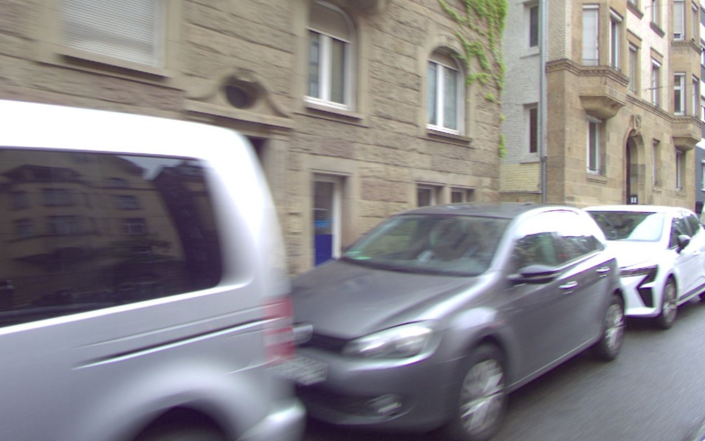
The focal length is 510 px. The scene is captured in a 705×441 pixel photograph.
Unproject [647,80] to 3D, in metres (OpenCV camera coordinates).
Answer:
(11.58, -5.36, 21.28)

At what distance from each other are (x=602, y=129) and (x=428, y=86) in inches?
404

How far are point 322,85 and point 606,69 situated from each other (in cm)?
1161

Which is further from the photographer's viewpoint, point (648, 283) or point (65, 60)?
point (648, 283)

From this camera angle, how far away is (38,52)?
17.6ft

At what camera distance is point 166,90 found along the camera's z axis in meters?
6.52

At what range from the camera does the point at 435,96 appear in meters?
11.4

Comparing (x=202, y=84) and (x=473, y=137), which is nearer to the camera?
(x=202, y=84)

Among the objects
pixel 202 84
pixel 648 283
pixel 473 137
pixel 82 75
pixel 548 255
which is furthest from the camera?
pixel 473 137

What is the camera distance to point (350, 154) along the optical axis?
9.10m

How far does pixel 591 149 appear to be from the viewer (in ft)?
58.9

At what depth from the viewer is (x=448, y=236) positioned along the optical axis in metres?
5.27

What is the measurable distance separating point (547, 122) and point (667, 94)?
10.4 m

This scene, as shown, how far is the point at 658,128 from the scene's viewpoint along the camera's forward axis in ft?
73.3

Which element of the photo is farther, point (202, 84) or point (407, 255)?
point (202, 84)

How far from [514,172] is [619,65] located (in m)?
5.14

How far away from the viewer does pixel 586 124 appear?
16915 millimetres

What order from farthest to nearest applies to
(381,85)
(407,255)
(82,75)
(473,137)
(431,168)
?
1. (473,137)
2. (431,168)
3. (381,85)
4. (82,75)
5. (407,255)

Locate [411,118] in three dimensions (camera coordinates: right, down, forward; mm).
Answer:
(1173, -1985, 10358)

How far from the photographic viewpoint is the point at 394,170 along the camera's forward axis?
10.0m

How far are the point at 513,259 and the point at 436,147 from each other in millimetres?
6441

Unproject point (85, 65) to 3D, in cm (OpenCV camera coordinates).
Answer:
(-318, -178, 574)

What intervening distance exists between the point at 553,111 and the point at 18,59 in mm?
14748
